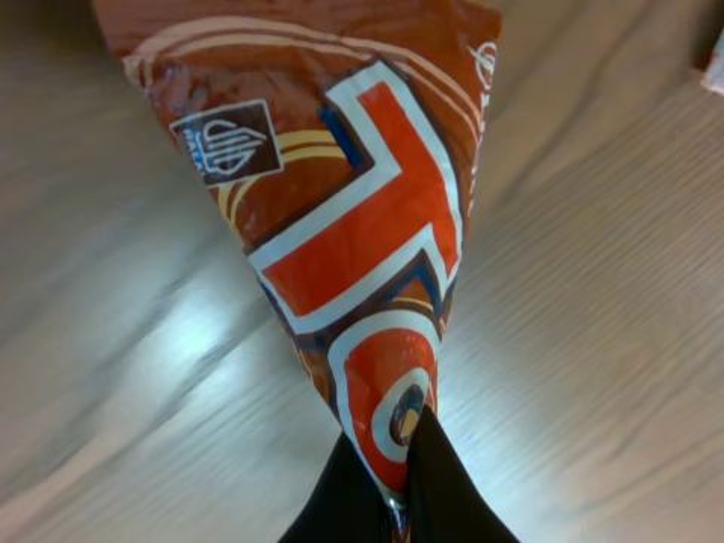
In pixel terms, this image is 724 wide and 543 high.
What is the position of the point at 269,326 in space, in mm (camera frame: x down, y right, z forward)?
(17, -29, 155)

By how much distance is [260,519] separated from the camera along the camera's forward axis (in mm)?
195

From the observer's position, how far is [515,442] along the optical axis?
222 millimetres

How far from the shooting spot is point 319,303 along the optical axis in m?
0.065

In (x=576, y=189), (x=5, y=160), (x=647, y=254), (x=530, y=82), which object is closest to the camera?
(x=5, y=160)

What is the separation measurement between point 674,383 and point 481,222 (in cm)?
16.1

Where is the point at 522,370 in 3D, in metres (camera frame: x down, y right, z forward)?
(0.041, 0.067, 0.200)

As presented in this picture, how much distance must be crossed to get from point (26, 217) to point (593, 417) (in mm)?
238

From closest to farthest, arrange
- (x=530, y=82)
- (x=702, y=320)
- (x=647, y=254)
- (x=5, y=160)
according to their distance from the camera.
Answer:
(x=5, y=160)
(x=530, y=82)
(x=647, y=254)
(x=702, y=320)

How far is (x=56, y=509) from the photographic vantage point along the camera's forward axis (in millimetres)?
164

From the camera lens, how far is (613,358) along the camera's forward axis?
0.215m

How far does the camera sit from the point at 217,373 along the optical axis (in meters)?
0.158

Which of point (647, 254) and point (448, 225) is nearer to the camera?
point (448, 225)

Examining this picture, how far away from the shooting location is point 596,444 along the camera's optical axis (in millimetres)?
244

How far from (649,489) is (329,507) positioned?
30.2 cm

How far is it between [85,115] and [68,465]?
0.360 ft

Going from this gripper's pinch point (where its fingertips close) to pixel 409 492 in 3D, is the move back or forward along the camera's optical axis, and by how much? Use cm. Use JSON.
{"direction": "back", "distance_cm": 3.0}

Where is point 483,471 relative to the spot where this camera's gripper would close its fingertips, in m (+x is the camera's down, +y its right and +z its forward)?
(0.058, 0.053, 0.130)

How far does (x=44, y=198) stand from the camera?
0.395 feet

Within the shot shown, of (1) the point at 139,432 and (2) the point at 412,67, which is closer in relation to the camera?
(2) the point at 412,67

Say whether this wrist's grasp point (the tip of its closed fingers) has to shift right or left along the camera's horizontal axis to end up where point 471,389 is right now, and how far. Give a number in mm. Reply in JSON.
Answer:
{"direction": "right", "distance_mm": 41}

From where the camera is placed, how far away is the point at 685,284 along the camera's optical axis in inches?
8.12

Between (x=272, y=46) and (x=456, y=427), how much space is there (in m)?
0.177

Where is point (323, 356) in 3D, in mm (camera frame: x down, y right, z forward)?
(11, -5, 66)

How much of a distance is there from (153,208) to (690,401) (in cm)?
27.6

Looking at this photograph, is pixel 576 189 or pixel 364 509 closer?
pixel 364 509

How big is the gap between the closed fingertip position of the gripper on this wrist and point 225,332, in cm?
7.4
